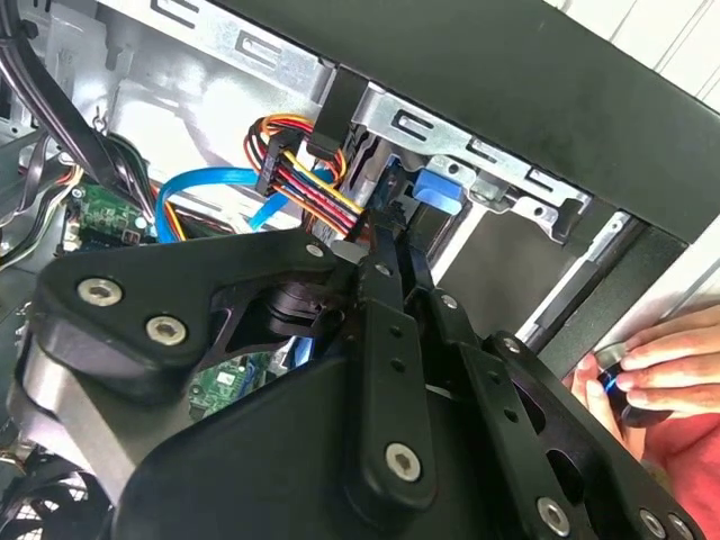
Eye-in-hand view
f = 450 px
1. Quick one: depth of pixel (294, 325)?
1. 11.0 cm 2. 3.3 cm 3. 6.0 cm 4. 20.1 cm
1
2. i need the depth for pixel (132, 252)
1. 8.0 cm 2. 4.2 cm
1
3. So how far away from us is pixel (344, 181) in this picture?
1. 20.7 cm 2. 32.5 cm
1
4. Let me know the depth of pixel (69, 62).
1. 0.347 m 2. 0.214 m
2
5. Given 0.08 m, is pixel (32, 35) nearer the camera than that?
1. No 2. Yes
1
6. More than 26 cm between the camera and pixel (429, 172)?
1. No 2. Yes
1
